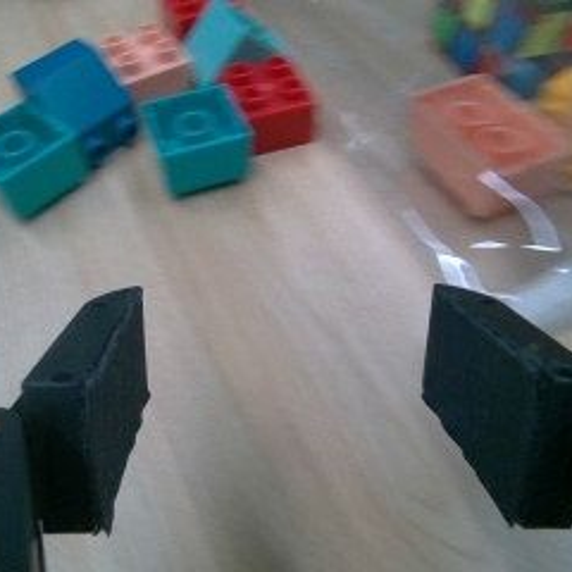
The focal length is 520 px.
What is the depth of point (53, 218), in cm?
19.1
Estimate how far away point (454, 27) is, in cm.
22.5
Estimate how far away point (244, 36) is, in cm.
19.8
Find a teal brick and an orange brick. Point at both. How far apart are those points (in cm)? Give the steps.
Teal brick: at (22, 153), depth ≈ 18.0 cm
Orange brick: at (146, 53), depth ≈ 21.4 cm
Gap in the image plane ≈ 6.2 cm
Depth gap = 21.4 - 18.0 = 3.4 cm
Total distance = sqrt(gap in the image plane^2 + depth gap^2) = sqrt(6.2^2 + 3.4^2) = 7.1 cm
